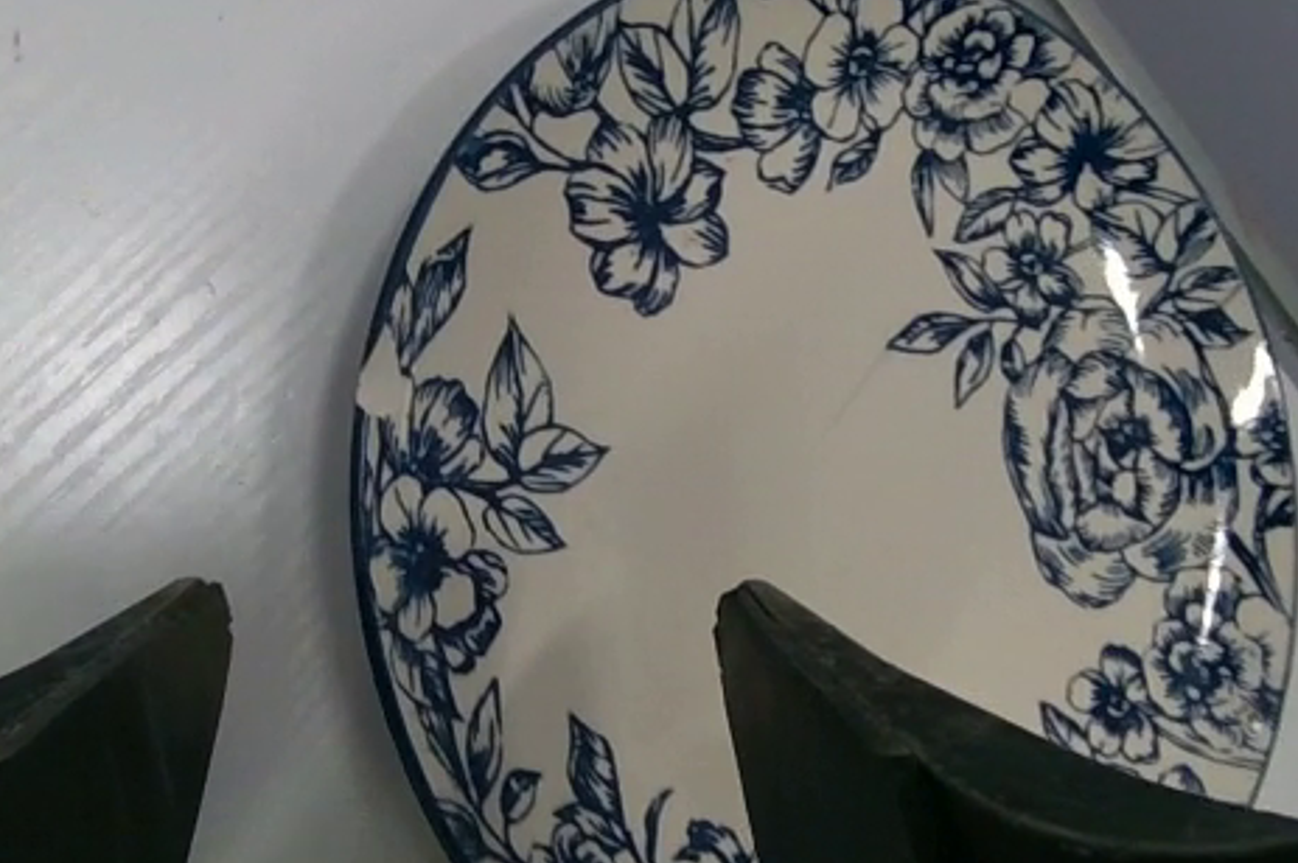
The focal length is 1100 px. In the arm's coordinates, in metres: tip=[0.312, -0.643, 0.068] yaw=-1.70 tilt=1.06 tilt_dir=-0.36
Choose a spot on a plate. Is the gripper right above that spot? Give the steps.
Plate: at (808, 284)
Spot straight below the gripper: (427, 591)
Gap right in the image ~ 0.076 m
Gap up in the image ~ 0.058 m
Image right, in the arm's axes = (cos(yaw), sin(yaw)) = (cos(-1.70), sin(-1.70)) = (-0.129, -0.992)
Image up, in the arm's axes = (-sin(yaw), cos(yaw)) = (0.992, -0.129)
Move = gap right * image right + gap up * image up = 0.076 * (-0.129, -0.992) + 0.058 * (0.992, -0.129) = (0.048, -0.083) m
Target = tip + move = (0.312, -0.643) + (0.048, -0.083) = (0.360, -0.726) m
Distance to move = sqrt(0.048**2 + (-0.083)**2) = 0.096 m
Lined up (within 0.02 m)? 0.096 >= 0.02, so no
